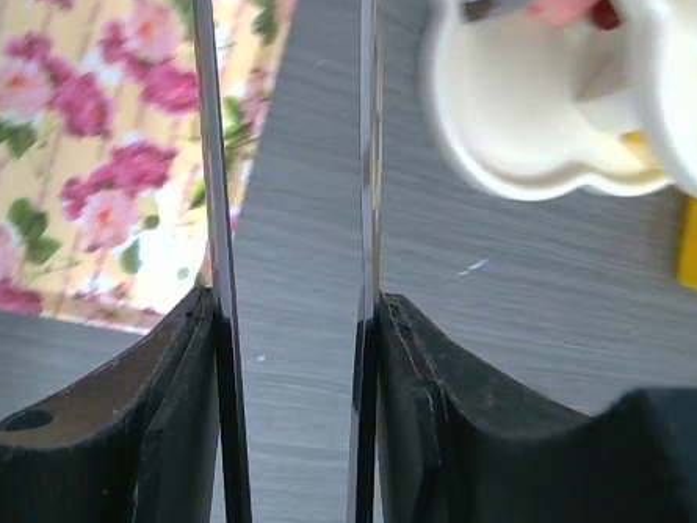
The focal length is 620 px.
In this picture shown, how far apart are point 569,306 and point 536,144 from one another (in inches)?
4.98

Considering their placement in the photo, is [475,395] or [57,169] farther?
[57,169]

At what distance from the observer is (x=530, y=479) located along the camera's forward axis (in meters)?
0.050

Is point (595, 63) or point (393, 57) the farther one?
point (595, 63)

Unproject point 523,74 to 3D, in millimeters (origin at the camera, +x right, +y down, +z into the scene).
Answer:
(120, -129, 421)

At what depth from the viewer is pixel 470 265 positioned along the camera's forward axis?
1.427ft

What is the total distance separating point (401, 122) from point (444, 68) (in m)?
0.043

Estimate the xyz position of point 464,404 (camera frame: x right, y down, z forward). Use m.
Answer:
(0.014, 0.018, 0.078)

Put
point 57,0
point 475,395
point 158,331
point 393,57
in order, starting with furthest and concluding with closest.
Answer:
point 393,57 → point 57,0 → point 158,331 → point 475,395

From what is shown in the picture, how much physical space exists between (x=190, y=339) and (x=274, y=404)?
0.304 meters

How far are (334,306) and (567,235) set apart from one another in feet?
0.615

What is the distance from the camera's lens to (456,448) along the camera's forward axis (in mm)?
65

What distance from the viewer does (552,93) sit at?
0.431 meters

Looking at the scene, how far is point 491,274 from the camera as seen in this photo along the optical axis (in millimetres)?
443

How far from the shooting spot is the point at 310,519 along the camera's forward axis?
421 mm

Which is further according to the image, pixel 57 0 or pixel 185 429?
pixel 57 0

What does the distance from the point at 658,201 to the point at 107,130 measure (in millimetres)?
409

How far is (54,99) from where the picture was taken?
31.5 cm

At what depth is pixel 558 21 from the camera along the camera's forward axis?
0.397m

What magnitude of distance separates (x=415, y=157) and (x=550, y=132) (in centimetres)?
10.4

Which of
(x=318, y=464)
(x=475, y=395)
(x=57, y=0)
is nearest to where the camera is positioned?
(x=475, y=395)

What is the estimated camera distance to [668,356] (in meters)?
0.519

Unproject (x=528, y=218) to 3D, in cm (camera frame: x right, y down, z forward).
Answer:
(12.9, -3.1, 44.7)
